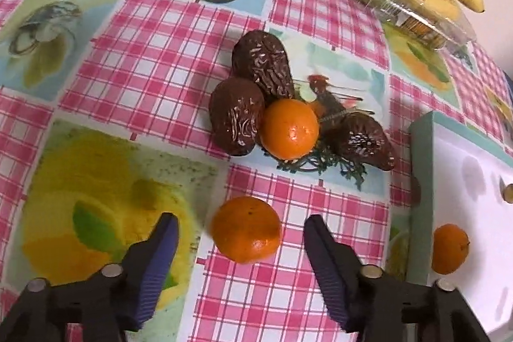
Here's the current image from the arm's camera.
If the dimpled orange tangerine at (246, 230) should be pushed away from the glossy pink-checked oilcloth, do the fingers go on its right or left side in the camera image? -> left
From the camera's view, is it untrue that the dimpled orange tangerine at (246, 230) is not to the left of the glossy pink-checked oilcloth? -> no
